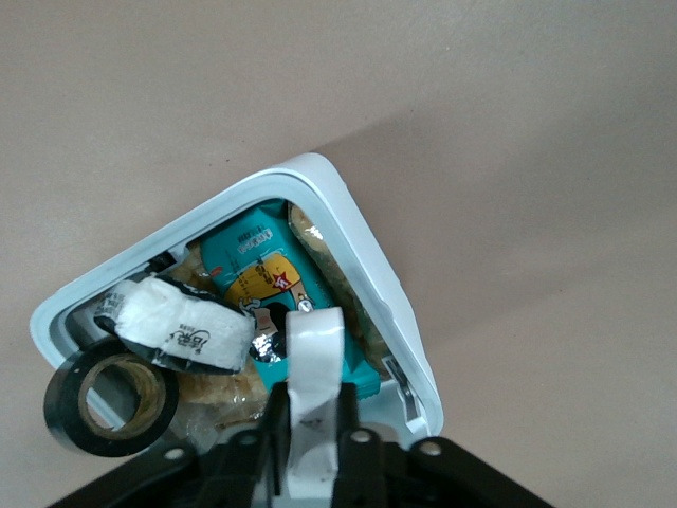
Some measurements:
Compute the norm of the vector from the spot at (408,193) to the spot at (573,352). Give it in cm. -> 18 centimeters
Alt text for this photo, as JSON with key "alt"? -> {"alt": "A gripper above a white container holding snack packets and a roll of tape on a beige surface"}
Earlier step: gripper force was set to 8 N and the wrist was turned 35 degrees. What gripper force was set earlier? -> 8 N
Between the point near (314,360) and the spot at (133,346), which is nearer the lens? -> The point near (314,360)
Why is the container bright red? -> The container isn't red; it is white.
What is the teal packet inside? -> The teal packet is in the white container.
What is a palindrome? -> A palindrome is a word or phrase that reads the same forwards and backwards.
